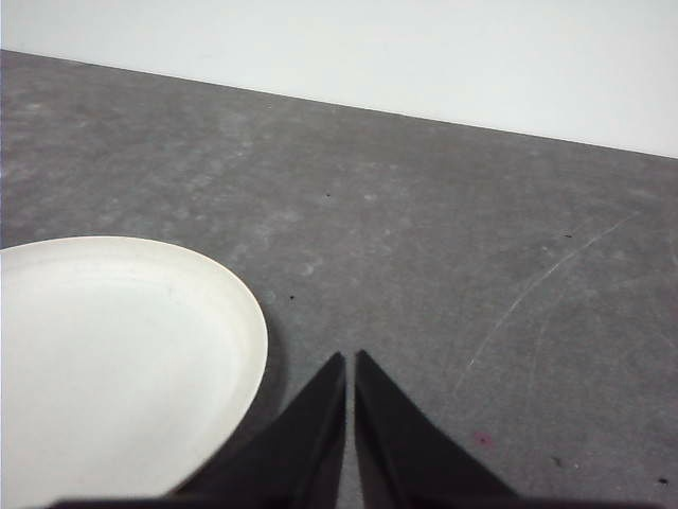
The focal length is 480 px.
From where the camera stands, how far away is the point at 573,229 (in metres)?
0.460

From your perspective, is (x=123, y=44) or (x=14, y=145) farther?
(x=123, y=44)

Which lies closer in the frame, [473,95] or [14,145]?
[14,145]

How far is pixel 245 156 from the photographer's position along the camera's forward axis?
0.517m

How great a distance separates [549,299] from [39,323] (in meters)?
0.338

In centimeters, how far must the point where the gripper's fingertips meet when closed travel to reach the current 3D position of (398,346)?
18.1

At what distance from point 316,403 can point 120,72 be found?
76.9cm

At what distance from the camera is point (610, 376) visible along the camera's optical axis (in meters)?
0.299

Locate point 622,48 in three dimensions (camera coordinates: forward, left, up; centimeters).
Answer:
(60.8, -34.9, 26.0)

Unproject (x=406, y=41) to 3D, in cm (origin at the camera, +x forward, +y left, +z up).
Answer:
(64.5, -7.9, 28.4)

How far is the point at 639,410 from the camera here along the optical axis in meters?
0.278

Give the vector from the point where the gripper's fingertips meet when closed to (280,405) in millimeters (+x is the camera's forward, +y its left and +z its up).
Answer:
(128, 36, -50)

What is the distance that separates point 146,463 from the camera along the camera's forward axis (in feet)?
0.698

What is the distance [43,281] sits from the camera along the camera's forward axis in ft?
0.969

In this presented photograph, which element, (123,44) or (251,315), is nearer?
(251,315)

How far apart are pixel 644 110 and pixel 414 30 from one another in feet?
1.076

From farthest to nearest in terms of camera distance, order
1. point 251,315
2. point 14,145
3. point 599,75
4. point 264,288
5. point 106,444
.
point 599,75 → point 14,145 → point 264,288 → point 251,315 → point 106,444

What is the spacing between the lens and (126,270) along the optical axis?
314 mm

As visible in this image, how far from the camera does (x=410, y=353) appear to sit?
0.295m

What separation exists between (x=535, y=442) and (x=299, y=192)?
0.300 m

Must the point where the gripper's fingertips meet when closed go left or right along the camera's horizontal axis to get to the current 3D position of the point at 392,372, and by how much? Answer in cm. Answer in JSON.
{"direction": "right", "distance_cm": 2.5}

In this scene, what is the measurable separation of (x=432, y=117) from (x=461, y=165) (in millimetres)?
161

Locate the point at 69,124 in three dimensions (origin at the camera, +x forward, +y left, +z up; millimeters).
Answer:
(531, 308, 142)

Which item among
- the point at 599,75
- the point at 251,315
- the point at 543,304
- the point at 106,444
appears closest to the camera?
the point at 106,444

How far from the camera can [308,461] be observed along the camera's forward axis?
0.075m

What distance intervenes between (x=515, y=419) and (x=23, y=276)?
0.300 metres

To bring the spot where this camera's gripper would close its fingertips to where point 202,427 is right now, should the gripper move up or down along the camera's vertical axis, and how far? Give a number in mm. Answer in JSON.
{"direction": "down", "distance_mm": 54}
